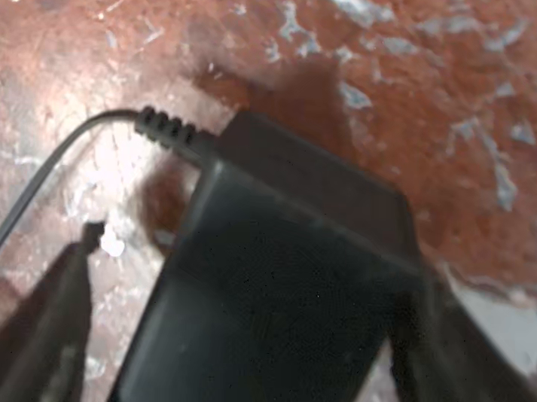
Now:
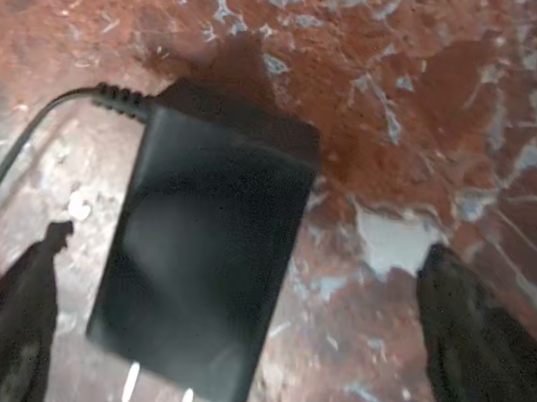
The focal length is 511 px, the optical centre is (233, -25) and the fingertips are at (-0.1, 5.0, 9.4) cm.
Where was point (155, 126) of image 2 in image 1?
[208, 180]
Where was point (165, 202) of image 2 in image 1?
[210, 276]
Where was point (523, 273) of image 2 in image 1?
out of view
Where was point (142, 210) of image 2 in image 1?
[183, 277]
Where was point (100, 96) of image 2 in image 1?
[143, 125]
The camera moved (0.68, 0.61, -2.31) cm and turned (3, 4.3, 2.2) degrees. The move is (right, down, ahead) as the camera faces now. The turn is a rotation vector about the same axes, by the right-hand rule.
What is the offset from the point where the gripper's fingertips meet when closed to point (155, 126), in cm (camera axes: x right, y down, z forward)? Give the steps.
In image 1: (208, 180)
Lens distortion: small
With the camera's turn undone = (208, 180) rotated by (-3, -4.3, -2.2) degrees = (177, 215)
Parallax in y = 215 − 126 = 89 px
Pixels from centre = 215 − (-25) = 240 px
Depth = (focal length × move down − pixels from centre × move ahead) ÷ parallax = (511 × 0.61 − 240 × (-2.31)) ÷ 89 = (311.71 − (-554.4)) ÷ 89 = 866.11 ÷ 89 = 9.7 cm
Right of the camera ≈ -1.5 cm
Down from the camera ≈ 2.7 cm
Offset = (right, down, depth) − fingertips = (-1.5, 2.7, 9.7) − (-0.1, 5.0, 9.4) = (-1.4, -2.3, 0.3) cm
Would closing now pinch that exact spot? no
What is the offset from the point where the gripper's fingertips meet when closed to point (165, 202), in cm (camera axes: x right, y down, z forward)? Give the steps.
In image 1: (210, 276)
Lens distortion: small
With the camera's turn undone = (210, 276) rotated by (-3, -4.3, -2.2) degrees = (183, 316)
Parallax in y = 316 − 202 = 114 px
Pixels from centre = 316 − (-25) = 341 px
Depth = (focal length × move down − pixels from centre × move ahead) ÷ parallax = (511 × 0.61 − 341 × (-2.31)) ÷ 114 = (311.71 − (-787.71)) ÷ 114 = 1099.42 ÷ 114 = 9.6 cm
Right of the camera ≈ -1.3 cm
Down from the camera ≈ 4.0 cm
Offset = (right, down, depth) − fingertips = (-1.3, 4.0, 9.6) − (-0.1, 5.0, 9.4) = (-1.2, -1.0, 0.2) cm
Would closing now pinch that exact spot? maybe
